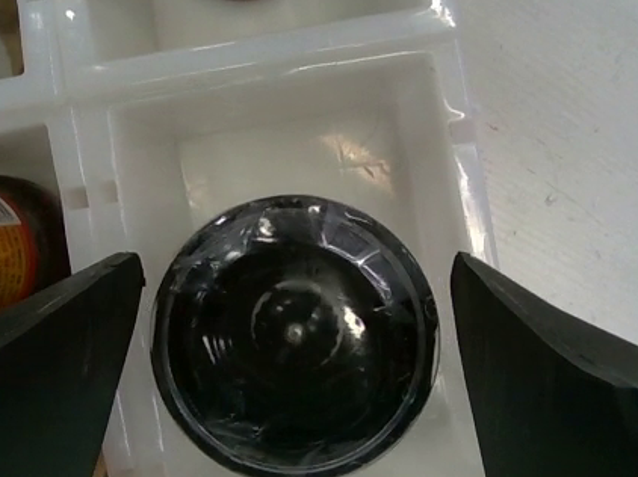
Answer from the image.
Operator: Could you tell me how far apart pixel <596, 471> and pixel <129, 213> really are? Round it. Reply in plain English.
Robot: The distance of pixel <596, 471> from pixel <129, 213> is about 15 cm.
Operator: Can you tell how far pixel <148, 144> is from the camera? Round it. Reply in plain English.
Robot: The range from the camera to pixel <148, 144> is 21 cm.
Operator: Check whether the distance from the camera to pixel <596, 471> exceeds 4 cm. (yes/no)
Robot: yes
Operator: How far apart are pixel <538, 393> and pixel <578, 224> in real space, point to point? Round it. Reply in plain English.
Robot: Taking depth into account, pixel <538, 393> and pixel <578, 224> are 18 cm apart.
Operator: please estimate depth for pixel <538, 393>
Round it. Reply in plain English.
Robot: Seen from the camera, pixel <538, 393> lies at a depth of 9 cm.
Operator: Which one is more distant from the lens: pixel <80, 450> or pixel <129, 213>? Reply in plain English.
Robot: Comparing pixel <129, 213> and pixel <80, 450>, the more distant object is pixel <129, 213>.
